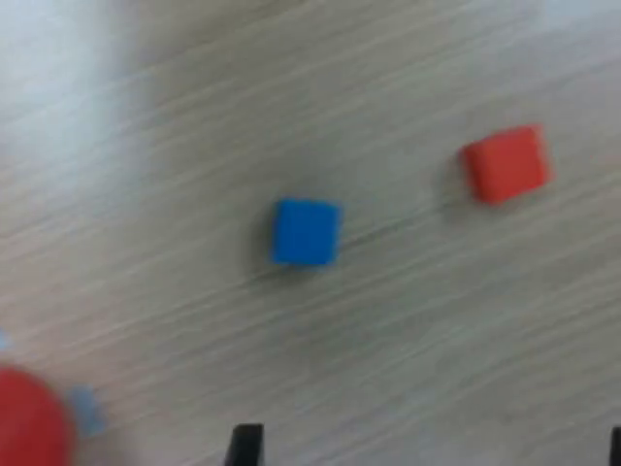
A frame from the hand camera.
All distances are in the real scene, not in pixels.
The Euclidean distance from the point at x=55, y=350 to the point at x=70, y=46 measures 13.6 centimeters.
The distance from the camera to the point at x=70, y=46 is 25.7 centimeters.
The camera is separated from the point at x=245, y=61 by 26.3 centimeters.
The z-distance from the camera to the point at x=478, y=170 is 25.8 centimeters.
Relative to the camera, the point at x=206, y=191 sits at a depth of 26.9 centimeters.
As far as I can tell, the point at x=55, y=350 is 27.4 centimeters from the camera.
